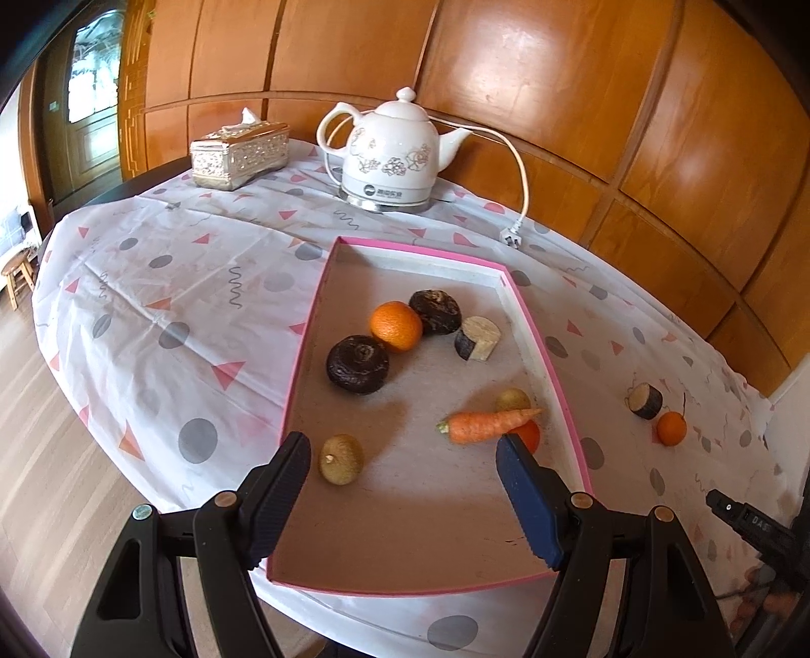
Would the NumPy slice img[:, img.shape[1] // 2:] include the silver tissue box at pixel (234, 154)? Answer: no
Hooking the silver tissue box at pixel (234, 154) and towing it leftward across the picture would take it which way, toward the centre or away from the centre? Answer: away from the centre
